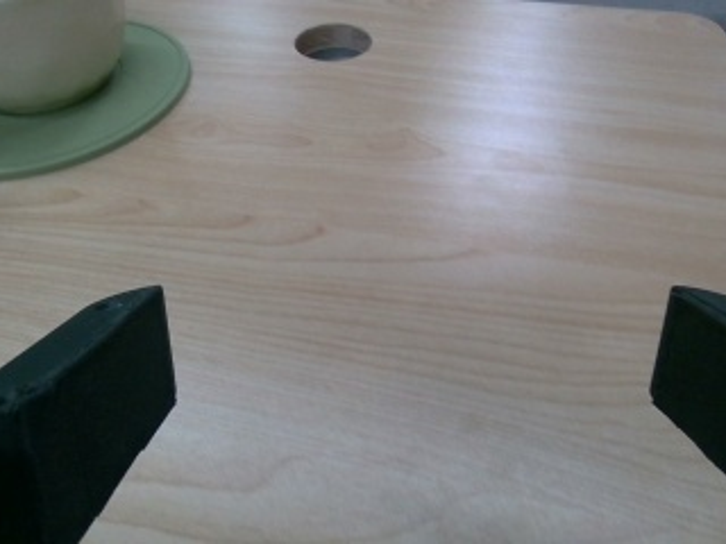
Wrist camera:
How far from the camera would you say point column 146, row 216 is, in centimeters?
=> It's about 22.1 cm away.
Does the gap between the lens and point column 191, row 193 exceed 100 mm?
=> Yep.
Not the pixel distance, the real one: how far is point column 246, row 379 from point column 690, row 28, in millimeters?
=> I get 357 mm.
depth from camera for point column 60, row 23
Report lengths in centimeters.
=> Approximately 22.3 cm.
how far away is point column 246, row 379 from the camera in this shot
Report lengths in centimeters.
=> Looks like 17.2 cm.
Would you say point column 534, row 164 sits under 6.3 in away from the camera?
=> Nope.
